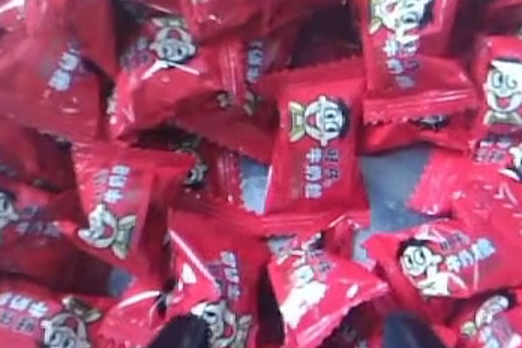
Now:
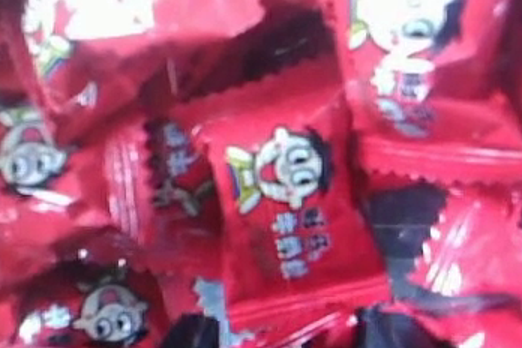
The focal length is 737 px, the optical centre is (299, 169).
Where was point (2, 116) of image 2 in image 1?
[155, 21]
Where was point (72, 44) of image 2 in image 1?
out of view
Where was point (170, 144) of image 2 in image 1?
[250, 63]
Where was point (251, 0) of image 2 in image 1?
out of view
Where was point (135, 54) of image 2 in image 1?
out of view
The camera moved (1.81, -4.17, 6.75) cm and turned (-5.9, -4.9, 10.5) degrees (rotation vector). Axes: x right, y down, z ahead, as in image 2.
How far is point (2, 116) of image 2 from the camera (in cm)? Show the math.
Match in image 1: (155, 21)
Lens distortion: small
With the camera's turn undone = (155, 21) rotated by (5.9, 4.9, -10.5) degrees = (185, -33)
Disparity in x = 185 - 2 = 183 px
Pixels from centre = 185 - 299 = -114 px
Depth = (focal length * move right - pixels from centre * move ahead) / disparity = (737 * 1.81 - (-114) * 6.75) / 183 = (1333.97 - (-769.5)) / 183 = 2103.47 / 183 = 11.5 cm
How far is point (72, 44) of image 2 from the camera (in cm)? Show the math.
Match in image 1: out of view, so can't triangulate
Depth by eye ~ 10.2 cm
